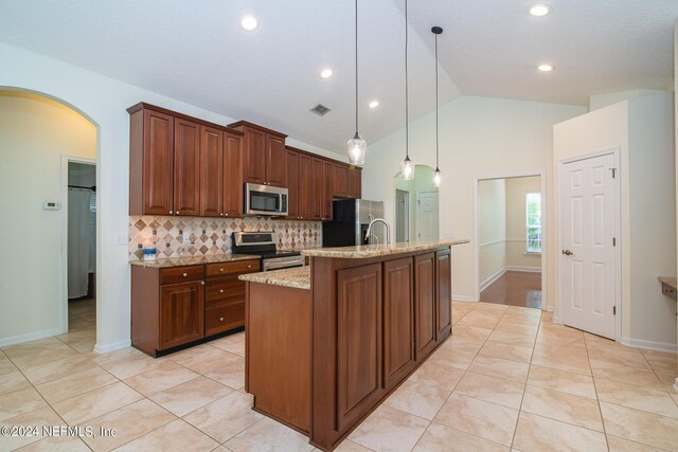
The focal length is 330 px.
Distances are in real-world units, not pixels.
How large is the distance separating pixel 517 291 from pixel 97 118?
697 cm

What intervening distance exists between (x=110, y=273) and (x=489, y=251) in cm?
693

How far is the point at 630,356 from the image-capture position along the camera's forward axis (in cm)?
313

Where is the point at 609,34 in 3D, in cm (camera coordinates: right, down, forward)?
(232, -164, 283)

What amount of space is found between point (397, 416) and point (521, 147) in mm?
4466

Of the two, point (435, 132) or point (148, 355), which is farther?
point (435, 132)

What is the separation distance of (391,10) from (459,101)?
8.81 ft

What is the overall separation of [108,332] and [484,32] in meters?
4.73

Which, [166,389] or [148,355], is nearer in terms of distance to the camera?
[166,389]

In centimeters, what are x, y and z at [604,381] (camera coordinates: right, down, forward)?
(210, 123, 261)

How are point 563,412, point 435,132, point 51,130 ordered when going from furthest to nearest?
point 435,132 > point 51,130 > point 563,412

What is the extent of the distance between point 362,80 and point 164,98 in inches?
93.5

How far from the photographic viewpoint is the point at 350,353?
196cm

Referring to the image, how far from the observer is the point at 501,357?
3.12m

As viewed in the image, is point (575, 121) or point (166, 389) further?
point (575, 121)

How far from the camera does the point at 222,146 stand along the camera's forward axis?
12.7 feet

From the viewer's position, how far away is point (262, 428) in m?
2.01

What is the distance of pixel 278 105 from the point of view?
4.32 metres

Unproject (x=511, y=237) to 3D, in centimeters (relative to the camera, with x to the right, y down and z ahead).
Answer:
(496, 34, 950)

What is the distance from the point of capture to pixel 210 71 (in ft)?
11.2

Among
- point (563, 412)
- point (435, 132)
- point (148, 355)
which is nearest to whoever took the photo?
point (563, 412)

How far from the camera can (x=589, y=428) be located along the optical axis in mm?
1994

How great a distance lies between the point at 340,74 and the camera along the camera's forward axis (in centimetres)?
403
